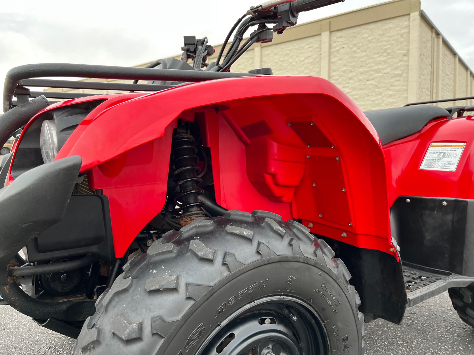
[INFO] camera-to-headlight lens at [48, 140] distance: 1090 mm.
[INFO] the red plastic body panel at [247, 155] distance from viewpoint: 1368 mm.
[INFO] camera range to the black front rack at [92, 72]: 1096 mm.
